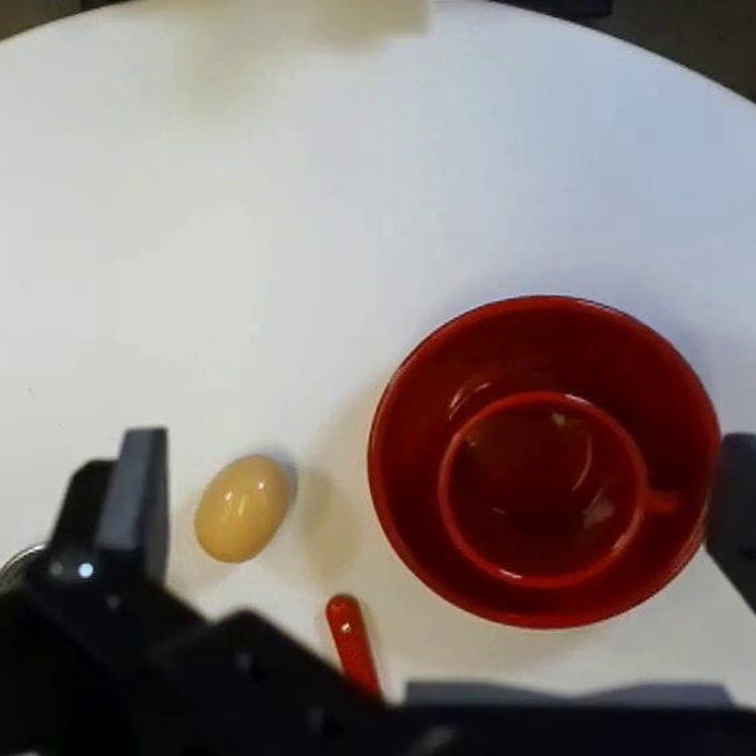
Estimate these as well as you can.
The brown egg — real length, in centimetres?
6.2
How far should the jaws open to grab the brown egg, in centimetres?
4.4
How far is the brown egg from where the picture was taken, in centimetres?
51.8
